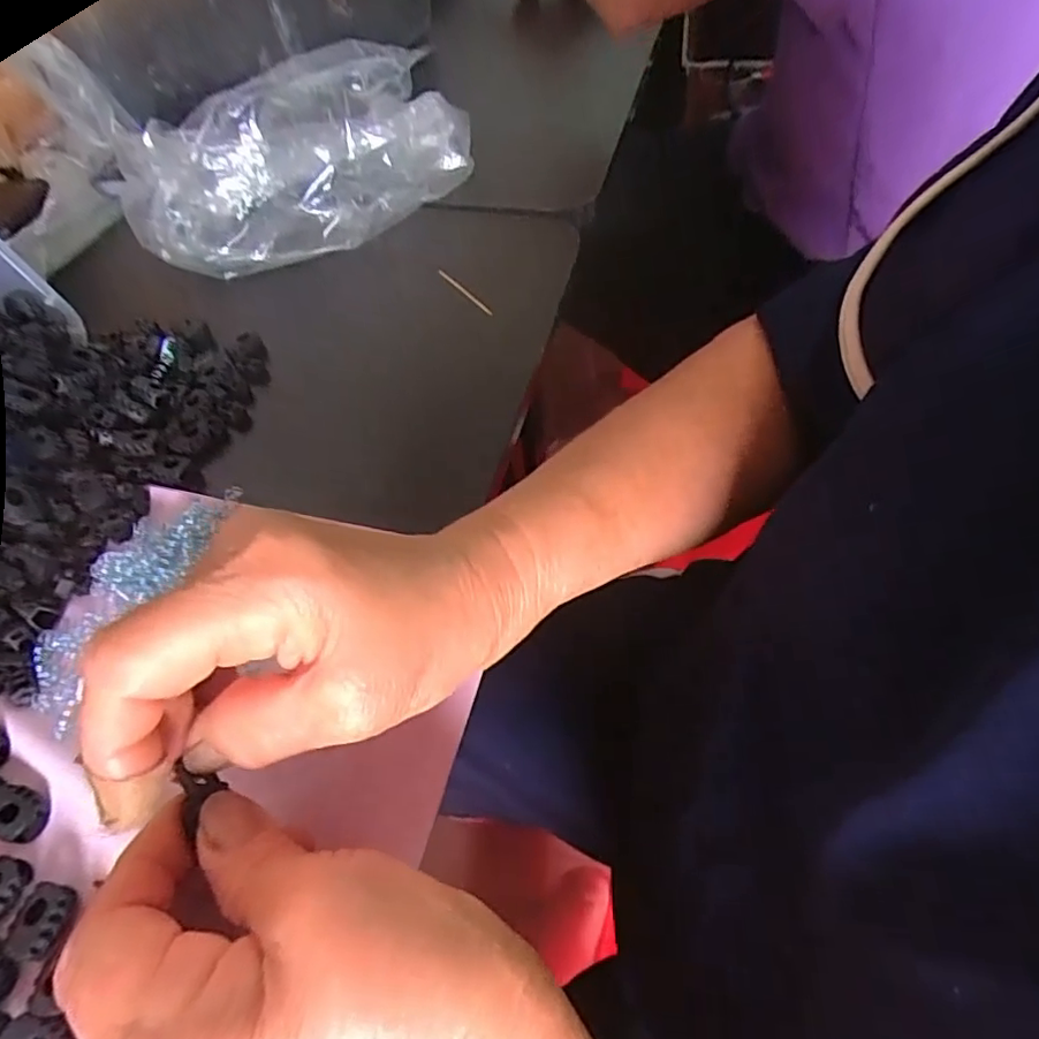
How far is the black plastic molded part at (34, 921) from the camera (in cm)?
21.4
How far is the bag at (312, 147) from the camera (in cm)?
44.5
